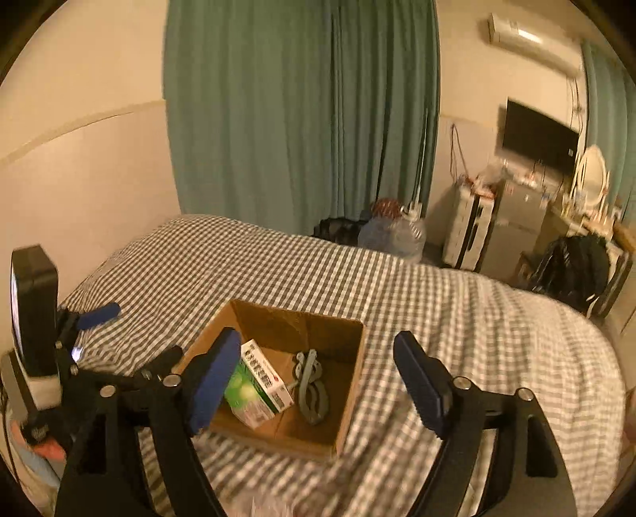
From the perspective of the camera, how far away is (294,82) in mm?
1331

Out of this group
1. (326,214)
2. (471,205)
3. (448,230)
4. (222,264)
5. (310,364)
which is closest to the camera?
(310,364)

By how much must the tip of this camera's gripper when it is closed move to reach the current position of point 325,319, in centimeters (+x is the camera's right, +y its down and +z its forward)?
(0.9, 4.1, 22.8)

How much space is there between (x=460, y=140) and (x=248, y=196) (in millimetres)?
1692

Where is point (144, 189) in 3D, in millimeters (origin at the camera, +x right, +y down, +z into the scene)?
(-643, -285, 704)

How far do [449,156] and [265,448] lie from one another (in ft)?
7.114

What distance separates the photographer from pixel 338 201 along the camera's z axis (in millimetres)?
2338

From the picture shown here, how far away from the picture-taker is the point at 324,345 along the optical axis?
0.386 m

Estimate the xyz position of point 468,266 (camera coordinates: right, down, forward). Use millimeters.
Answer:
(1136, -3, 1603)

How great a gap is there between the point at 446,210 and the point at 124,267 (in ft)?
7.288

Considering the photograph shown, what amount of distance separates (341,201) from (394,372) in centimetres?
214.4

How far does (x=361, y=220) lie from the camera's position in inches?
93.30

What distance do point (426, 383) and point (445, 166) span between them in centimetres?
213.9

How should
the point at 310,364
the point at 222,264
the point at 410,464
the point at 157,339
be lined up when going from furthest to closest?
1. the point at 222,264
2. the point at 157,339
3. the point at 310,364
4. the point at 410,464

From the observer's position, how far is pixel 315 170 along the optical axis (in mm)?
1936

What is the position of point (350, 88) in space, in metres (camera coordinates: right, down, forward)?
(0.289, -1.596, 1.764)

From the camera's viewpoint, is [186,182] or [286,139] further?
[286,139]

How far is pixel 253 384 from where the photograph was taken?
27.2cm

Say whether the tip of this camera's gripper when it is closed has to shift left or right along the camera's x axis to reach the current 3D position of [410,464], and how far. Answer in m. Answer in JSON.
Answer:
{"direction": "right", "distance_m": 0.108}

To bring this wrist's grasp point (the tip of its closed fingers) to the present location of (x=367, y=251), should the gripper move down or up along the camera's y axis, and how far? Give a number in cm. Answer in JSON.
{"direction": "up", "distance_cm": 7.4}

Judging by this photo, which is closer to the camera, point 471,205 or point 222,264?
point 222,264

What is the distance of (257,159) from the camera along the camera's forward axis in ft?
4.175

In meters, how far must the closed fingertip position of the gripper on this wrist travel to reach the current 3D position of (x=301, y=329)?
0.262

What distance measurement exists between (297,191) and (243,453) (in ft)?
5.547

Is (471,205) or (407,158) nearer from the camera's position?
(471,205)

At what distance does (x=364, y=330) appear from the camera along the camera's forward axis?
31.8cm

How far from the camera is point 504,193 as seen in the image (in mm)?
1270
